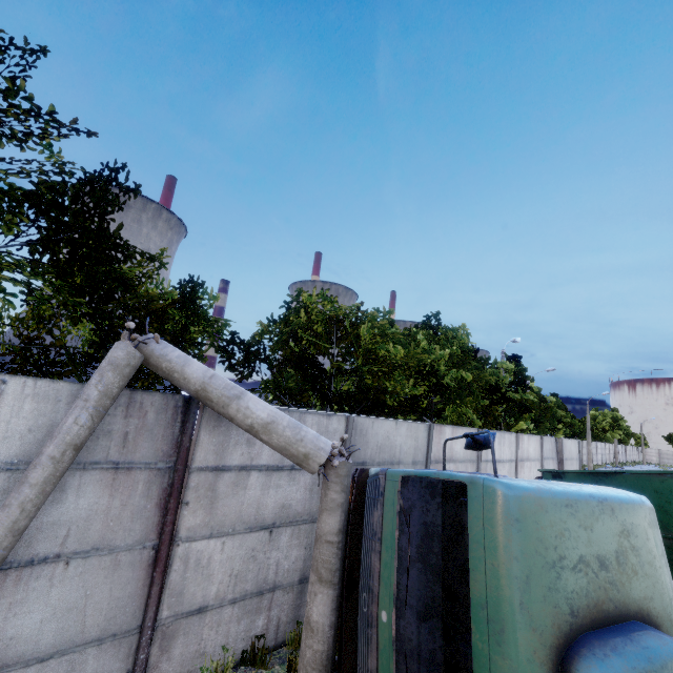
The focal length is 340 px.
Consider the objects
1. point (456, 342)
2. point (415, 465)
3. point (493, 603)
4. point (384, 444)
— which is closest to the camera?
point (493, 603)

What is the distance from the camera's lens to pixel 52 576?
3.66m

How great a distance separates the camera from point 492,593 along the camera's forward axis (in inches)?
108

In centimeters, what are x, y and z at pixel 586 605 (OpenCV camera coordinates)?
(200, 215, 269)

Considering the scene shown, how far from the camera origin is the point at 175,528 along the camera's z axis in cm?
444

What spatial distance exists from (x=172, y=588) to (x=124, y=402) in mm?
2491

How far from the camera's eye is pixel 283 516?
545 cm

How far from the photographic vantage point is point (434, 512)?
12.7ft

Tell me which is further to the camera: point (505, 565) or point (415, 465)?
point (415, 465)

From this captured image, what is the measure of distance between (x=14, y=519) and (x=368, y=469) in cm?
400

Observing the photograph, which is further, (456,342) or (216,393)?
(456,342)

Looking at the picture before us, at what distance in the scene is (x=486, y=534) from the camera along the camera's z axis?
2.92 meters

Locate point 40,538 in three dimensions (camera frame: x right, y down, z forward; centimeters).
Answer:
(-319, 218, 362)

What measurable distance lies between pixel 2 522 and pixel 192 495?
187 centimetres

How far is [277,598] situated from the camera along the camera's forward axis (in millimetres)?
5344

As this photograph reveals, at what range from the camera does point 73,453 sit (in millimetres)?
3613

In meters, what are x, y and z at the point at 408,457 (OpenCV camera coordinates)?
(1.66, 2.79, 7.73)

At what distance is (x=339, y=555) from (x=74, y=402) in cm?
368

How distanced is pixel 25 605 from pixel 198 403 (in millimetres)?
2584

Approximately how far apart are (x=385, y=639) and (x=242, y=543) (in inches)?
96.0

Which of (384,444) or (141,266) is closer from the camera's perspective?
(384,444)

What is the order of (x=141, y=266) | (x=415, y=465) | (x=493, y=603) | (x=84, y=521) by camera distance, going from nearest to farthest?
(x=493, y=603) → (x=84, y=521) → (x=415, y=465) → (x=141, y=266)

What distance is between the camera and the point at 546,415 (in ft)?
129
